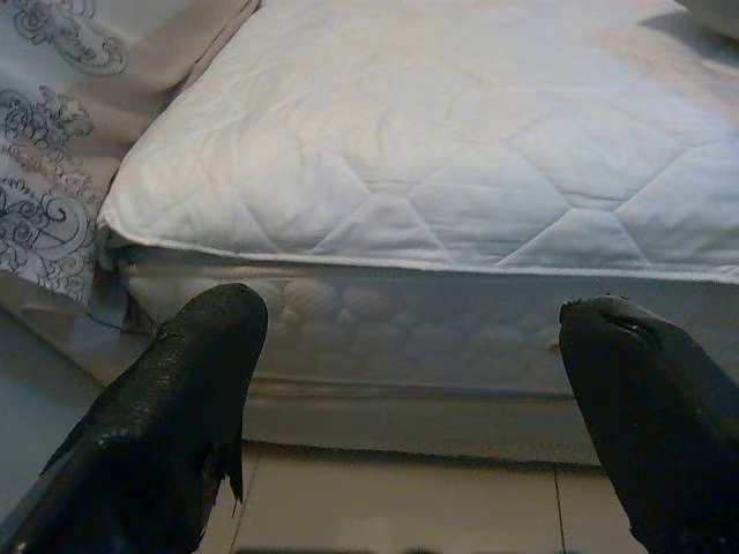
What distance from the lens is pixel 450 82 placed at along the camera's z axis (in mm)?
537

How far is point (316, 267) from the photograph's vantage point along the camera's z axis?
49.0cm

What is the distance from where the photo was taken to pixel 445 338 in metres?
0.531

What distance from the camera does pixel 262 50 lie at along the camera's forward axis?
72.6 centimetres

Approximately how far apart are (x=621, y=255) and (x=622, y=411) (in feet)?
1.261

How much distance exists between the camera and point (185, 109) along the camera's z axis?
25.17 inches

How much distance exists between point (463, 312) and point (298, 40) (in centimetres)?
50.7

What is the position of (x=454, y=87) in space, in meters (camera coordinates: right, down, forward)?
(0.092, -0.217, 0.527)

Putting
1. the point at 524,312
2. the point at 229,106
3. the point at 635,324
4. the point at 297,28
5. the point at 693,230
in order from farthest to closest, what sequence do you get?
1. the point at 297,28
2. the point at 229,106
3. the point at 524,312
4. the point at 693,230
5. the point at 635,324

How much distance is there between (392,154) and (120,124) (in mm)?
390

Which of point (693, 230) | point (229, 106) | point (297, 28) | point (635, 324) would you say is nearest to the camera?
point (635, 324)

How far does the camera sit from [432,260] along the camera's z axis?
449 millimetres

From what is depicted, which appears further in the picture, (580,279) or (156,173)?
(156,173)

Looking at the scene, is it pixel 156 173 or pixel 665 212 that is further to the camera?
pixel 156 173

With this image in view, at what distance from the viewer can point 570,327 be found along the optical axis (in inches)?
3.70

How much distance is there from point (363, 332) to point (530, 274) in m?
0.204

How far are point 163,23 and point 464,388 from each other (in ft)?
2.262

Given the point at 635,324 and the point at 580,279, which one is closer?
the point at 635,324

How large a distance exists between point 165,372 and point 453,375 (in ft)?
1.791

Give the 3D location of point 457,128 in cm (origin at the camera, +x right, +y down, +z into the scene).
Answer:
(8.6, -15.3, 47.5)

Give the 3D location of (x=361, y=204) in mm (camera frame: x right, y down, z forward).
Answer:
(-10, -74, 463)

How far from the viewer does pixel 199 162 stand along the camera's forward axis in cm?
53.9

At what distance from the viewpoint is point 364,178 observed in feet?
1.538
